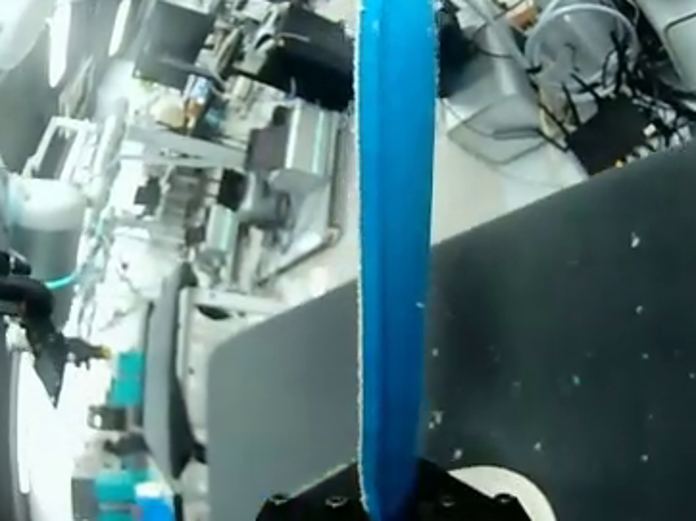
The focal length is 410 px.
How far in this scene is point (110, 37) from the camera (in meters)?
4.340

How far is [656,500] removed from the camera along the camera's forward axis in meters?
0.100

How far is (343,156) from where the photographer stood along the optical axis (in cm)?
202.7

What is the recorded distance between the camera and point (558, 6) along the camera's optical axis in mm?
638

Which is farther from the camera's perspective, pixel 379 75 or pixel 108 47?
pixel 108 47

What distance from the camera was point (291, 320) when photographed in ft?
1.323

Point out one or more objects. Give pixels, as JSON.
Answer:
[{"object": "insole", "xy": [395, 210]}]

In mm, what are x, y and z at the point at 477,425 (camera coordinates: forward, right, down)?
(186, 65, 83)

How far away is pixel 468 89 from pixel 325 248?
119.9cm

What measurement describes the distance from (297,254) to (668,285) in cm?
197.4

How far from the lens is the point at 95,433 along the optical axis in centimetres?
337.8

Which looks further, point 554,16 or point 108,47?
point 108,47

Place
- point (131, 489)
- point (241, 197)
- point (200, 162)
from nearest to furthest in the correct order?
point (131, 489) < point (200, 162) < point (241, 197)

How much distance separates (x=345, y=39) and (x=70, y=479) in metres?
2.635

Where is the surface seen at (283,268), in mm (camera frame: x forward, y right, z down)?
(2276, -362, 39)

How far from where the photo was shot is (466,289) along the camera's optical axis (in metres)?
0.216

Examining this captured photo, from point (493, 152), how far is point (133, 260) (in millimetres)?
3757

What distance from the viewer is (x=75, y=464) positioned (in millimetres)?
3105
